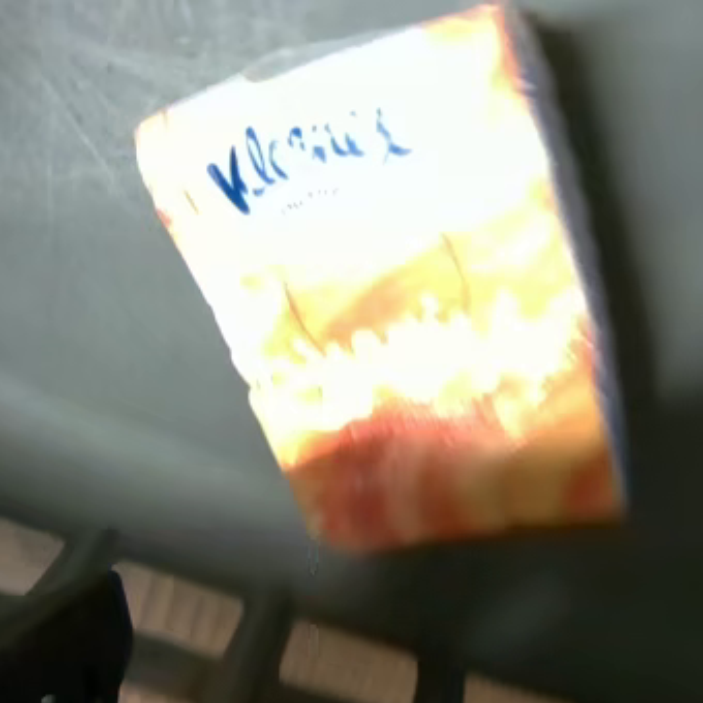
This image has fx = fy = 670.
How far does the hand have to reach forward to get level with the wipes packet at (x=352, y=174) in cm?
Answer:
2.1
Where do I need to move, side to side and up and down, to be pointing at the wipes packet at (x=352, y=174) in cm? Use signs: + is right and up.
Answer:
(-1.1, 5.7)
